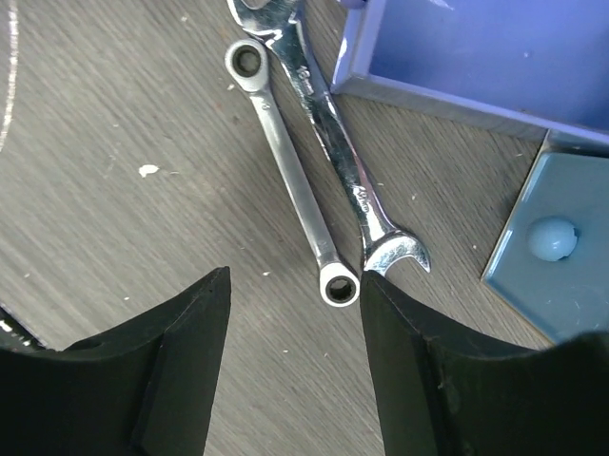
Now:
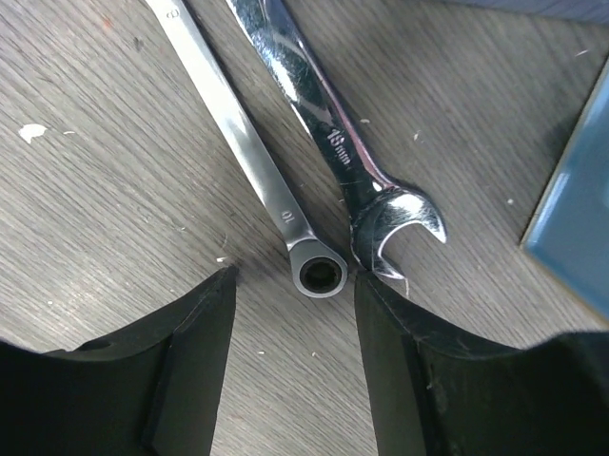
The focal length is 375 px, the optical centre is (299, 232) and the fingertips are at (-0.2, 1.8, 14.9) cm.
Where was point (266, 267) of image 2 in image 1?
[299, 281]
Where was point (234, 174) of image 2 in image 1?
[287, 212]
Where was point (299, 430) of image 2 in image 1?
[305, 422]
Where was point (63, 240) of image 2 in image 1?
[150, 250]
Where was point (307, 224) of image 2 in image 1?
[335, 252]
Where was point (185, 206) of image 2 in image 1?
[247, 232]
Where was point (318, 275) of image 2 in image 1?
[338, 290]
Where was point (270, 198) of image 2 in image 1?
[312, 231]
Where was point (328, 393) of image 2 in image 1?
[333, 389]
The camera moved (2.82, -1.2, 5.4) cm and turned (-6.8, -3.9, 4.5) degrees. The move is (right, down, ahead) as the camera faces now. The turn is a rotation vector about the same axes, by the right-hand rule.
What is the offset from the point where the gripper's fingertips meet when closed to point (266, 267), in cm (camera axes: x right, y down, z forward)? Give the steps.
Same point in image 1: (299, 281)
Lens distortion: small
Corrected for the turn = (299, 281) rotated by (6.8, 3.9, -4.5) degrees = (327, 235)
Disparity in x = 327 - 266 = 61 px
Pixels from centre = 327 - 299 = 28 px
Depth = (focal length × move right - pixels from centre × move ahead) / disparity = (375 × 2.82 - 28 × 5.4) / 61 = (1057.5 - 151.2) / 61 = 906.3 / 61 = 14.9 cm
Right of the camera = (x - centre x) × depth / focal length = (266 - 299) × 14.9 / 375 = -1.3 cm
Down from the camera = (y - centre y) × depth / focal length = (267 - 232) × 14.9 / 375 = 1.4 cm
Offset = (right, down, depth) - fingertips = (-1.3, 1.4, 14.9) - (-0.2, 1.8, 14.9) = (-1.1, -0.4, 0.0) cm
If I closed now, would that point be between the fingertips? yes
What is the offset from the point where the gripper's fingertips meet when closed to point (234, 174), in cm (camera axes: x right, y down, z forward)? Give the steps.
Same point in image 1: (287, 212)
Lens distortion: small
Corrected for the turn = (287, 212) rotated by (6.8, 3.9, -4.5) degrees = (309, 167)
Disparity in x = 309 - 234 = 75 px
Pixels from centre = 309 - 299 = 10 px
Depth = (focal length × move right - pixels from centre × move ahead) / disparity = (375 × 2.82 - 10 × 5.4) / 75 = (1057.5 - 54) / 75 = 1003.5 / 75 = 13.4 cm
Right of the camera = (x - centre x) × depth / focal length = (234 - 299) × 13.4 / 375 = -2.3 cm
Down from the camera = (y - centre y) × depth / focal length = (174 - 232) × 13.4 / 375 = -2.1 cm
Offset = (right, down, depth) - fingertips = (-2.3, -2.1, 13.4) - (-0.2, 1.8, 14.9) = (-2.1, -3.9, -1.5) cm
If I closed now, would that point be between the fingertips? no
